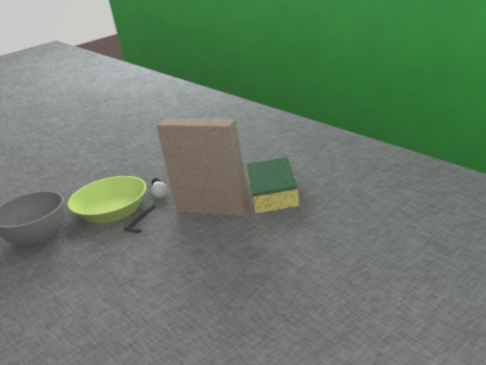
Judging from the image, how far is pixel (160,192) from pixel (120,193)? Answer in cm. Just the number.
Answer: 8
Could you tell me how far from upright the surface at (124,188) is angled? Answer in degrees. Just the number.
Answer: 35
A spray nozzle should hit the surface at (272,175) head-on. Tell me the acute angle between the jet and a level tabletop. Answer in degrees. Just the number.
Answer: 90
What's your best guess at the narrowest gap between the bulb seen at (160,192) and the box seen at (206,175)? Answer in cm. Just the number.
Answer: 4
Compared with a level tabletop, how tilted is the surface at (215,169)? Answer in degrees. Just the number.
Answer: 90
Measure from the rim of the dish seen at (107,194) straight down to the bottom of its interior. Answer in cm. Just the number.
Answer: 2
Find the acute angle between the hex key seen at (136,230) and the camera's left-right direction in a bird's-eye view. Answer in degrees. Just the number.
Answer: 62
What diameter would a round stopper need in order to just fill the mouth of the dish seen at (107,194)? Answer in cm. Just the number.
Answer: 11
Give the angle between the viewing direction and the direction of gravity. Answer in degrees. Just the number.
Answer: 63
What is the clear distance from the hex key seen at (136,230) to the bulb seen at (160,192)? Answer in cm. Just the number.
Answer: 2
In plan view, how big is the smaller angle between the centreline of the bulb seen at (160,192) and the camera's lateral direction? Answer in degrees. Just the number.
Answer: 72
